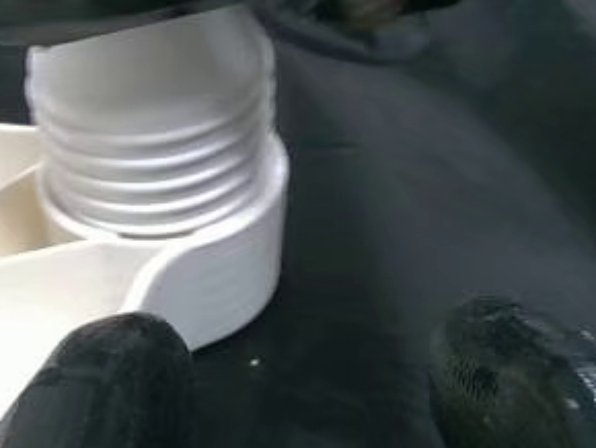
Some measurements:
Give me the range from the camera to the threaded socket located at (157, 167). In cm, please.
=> 17.1 centimeters.
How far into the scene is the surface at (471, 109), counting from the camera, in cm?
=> 29.9 centimeters.
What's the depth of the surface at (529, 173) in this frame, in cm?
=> 27.5 centimeters.
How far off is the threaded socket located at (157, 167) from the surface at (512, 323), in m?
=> 0.100 meters.
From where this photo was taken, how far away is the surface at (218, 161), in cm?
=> 17.8 centimeters.
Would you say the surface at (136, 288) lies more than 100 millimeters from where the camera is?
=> Yep.
